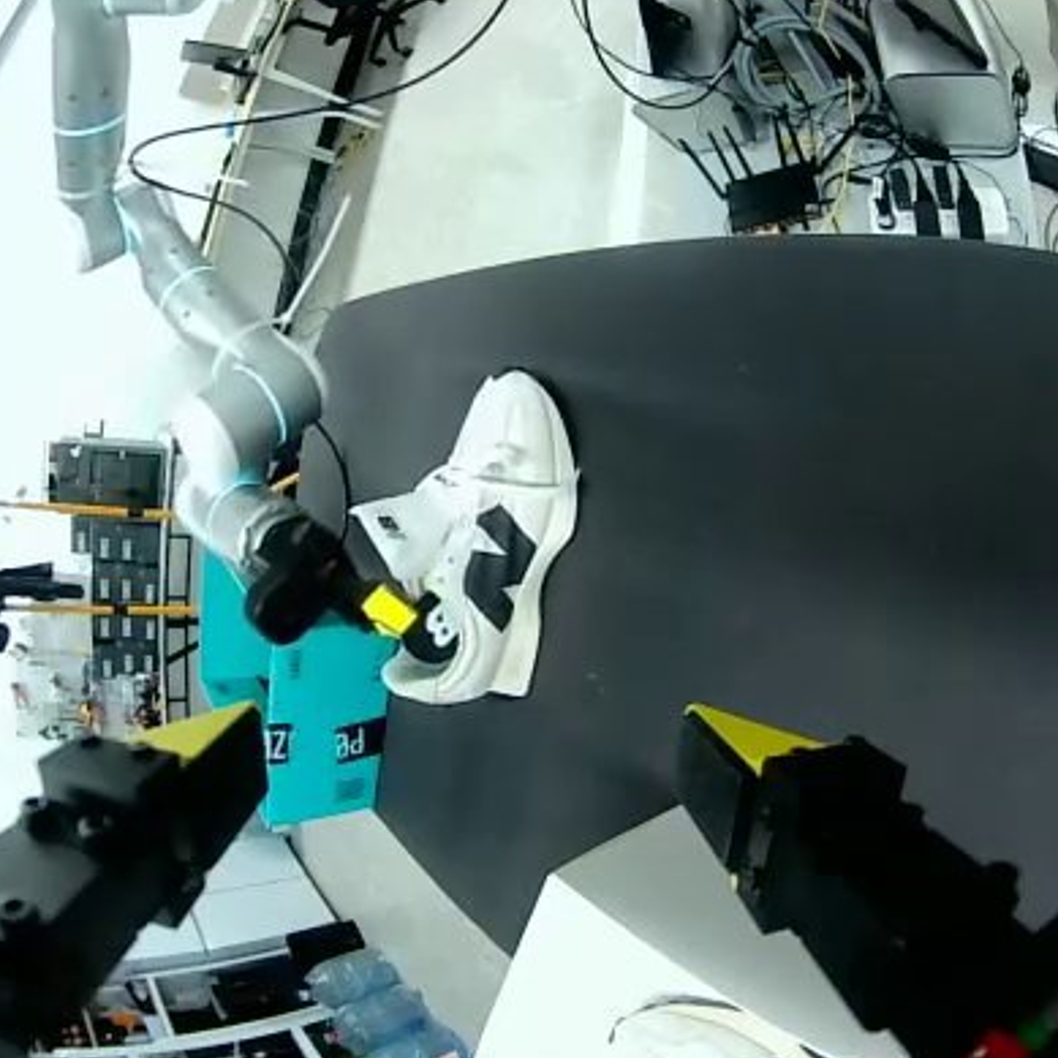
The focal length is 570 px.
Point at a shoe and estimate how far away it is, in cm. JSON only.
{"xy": [480, 534], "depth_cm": 44.4}
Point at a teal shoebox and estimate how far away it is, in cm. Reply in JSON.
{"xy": [322, 697], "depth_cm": 62.2}
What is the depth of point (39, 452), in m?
2.508
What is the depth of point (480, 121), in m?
1.888
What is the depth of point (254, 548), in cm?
53.3
